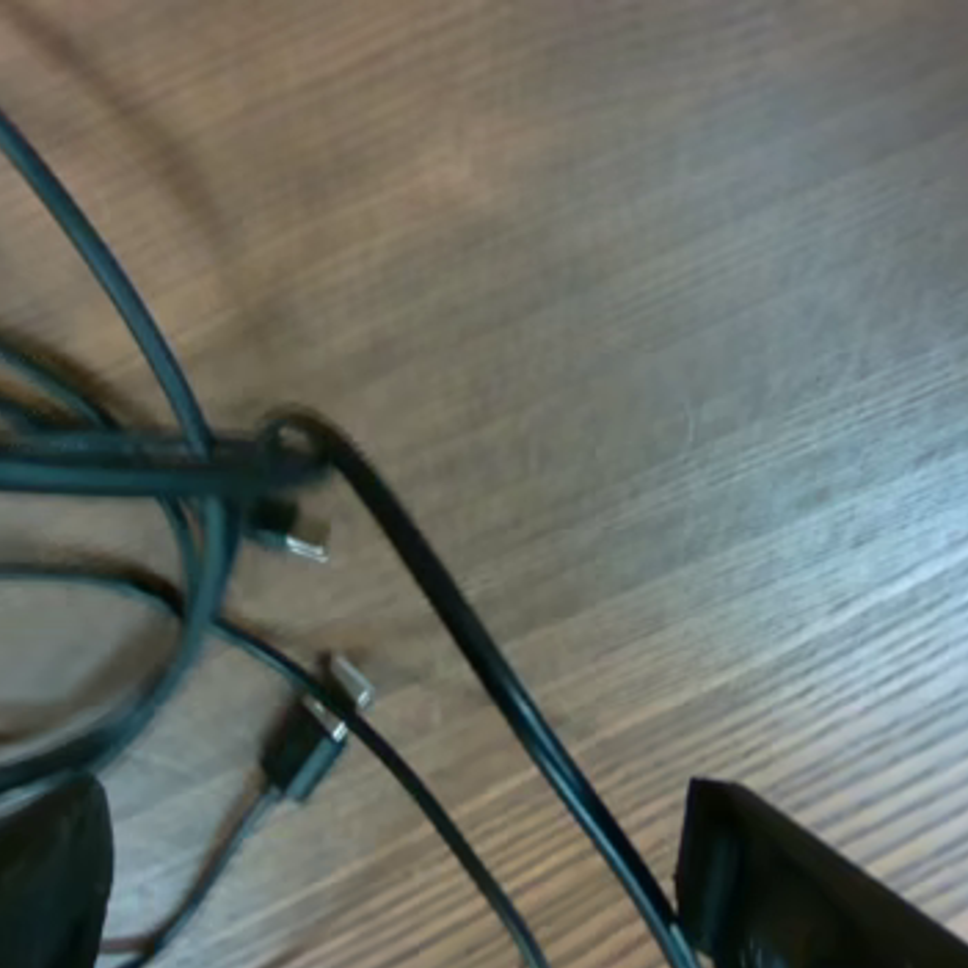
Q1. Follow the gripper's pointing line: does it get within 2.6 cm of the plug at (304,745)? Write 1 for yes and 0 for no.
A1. 0

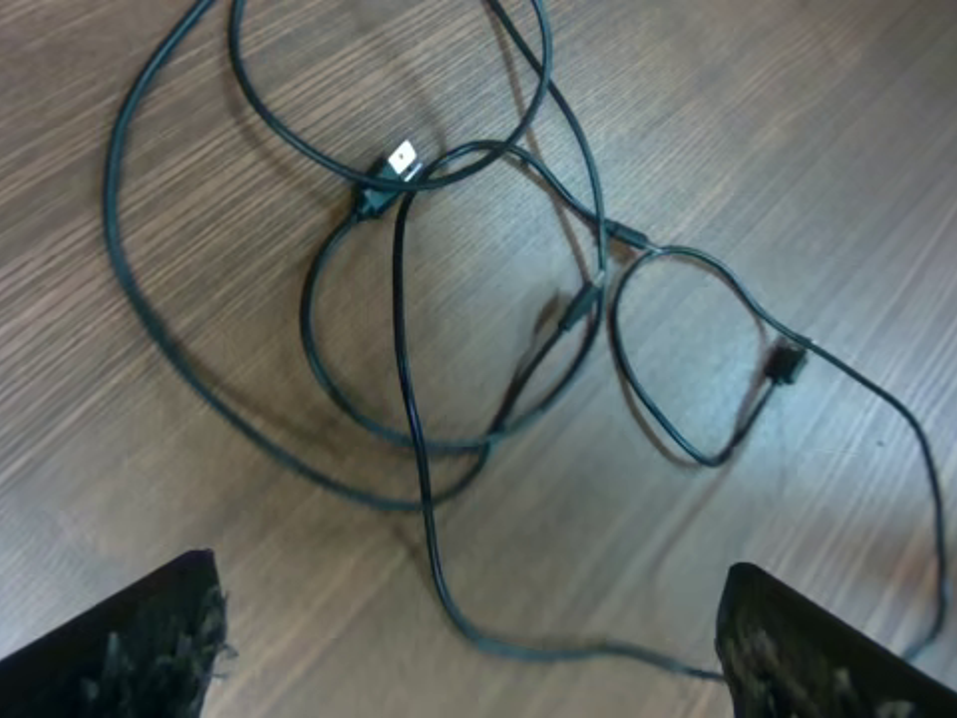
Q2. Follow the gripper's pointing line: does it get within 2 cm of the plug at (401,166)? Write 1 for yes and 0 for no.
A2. 0

